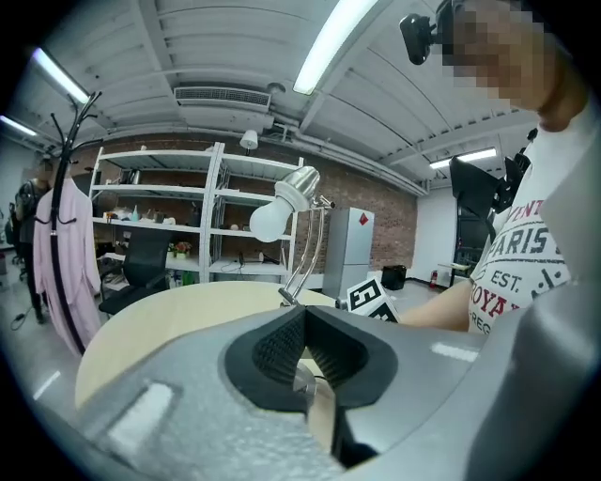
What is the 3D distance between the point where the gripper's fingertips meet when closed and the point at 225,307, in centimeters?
58.3

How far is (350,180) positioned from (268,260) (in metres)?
2.117

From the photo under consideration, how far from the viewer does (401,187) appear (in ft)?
9.695

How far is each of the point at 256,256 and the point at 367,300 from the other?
2058 millimetres

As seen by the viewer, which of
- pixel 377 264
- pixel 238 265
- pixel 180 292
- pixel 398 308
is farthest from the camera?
pixel 377 264

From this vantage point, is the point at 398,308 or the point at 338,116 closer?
the point at 338,116

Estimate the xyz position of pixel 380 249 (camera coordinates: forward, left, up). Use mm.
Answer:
(2960, -1785, -267)

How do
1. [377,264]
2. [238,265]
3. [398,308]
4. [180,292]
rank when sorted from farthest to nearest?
[377,264] → [398,308] → [238,265] → [180,292]

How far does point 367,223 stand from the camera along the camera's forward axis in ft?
6.622

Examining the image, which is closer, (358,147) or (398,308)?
(398,308)

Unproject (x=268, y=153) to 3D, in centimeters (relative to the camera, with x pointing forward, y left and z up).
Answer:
(205.7, 54.1, 135.5)

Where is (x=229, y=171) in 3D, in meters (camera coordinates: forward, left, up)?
(1.770, 1.017, 0.936)

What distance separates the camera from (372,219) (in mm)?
2041

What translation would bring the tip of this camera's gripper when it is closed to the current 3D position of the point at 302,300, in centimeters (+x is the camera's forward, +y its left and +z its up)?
(57.9, 0.2, -26.6)

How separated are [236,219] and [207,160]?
34.84 inches

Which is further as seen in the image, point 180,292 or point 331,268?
point 331,268

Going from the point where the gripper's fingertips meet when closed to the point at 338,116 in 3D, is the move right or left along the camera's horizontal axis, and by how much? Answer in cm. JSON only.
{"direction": "right", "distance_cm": 52.8}

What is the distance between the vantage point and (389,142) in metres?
1.983

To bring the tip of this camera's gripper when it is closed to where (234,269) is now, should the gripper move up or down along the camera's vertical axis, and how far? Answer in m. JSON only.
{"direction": "down", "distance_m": 0.284}

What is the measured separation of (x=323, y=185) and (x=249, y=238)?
5.020 ft

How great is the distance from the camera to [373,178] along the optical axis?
2756 mm

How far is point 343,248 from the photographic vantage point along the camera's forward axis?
198.7 centimetres

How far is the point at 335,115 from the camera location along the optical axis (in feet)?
5.414

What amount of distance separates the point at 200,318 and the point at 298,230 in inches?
77.58

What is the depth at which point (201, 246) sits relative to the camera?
4.177ft

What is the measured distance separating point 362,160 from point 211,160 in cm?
226.6

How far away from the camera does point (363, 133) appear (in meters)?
1.942
